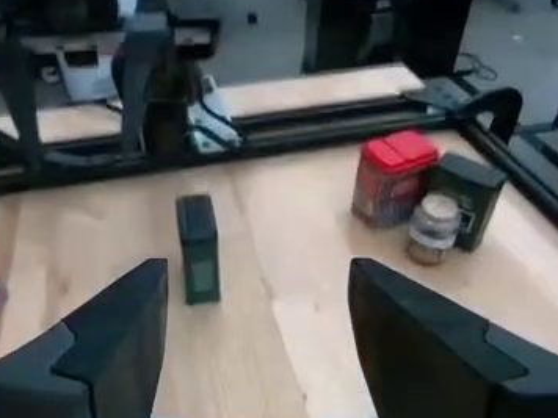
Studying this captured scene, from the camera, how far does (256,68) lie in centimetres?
266.2

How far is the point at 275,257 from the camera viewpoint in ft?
1.627

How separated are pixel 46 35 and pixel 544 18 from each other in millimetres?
3609

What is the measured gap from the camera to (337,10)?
7.361 ft

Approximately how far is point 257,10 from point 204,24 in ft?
10.553

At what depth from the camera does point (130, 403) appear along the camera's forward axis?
7.5 centimetres

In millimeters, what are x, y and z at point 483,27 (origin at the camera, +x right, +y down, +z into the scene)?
(1190, -1080, 3131)

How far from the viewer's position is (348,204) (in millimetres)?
561

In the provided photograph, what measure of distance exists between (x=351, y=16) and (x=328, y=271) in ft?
6.319

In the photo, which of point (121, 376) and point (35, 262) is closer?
point (121, 376)

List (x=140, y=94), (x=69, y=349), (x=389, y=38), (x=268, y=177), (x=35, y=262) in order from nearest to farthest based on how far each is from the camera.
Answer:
(x=69, y=349) → (x=140, y=94) → (x=35, y=262) → (x=268, y=177) → (x=389, y=38)

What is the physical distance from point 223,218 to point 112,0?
289 millimetres

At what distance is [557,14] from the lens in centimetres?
330.2

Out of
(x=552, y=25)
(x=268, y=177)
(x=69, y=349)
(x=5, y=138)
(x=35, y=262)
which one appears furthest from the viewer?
(x=552, y=25)

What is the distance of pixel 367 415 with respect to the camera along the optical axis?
1.260 feet

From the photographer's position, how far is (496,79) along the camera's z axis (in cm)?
261.9

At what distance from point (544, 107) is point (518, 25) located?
0.986 meters

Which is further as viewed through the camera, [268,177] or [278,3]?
[278,3]

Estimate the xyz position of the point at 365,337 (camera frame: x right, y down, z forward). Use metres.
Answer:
(0.016, 0.024, 0.098)

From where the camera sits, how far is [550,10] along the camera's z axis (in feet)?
10.982

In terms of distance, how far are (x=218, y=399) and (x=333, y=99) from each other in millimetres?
465

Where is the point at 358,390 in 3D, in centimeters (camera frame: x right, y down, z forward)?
(5.7, 13.6, 39.8)

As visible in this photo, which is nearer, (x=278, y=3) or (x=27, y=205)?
(x=27, y=205)
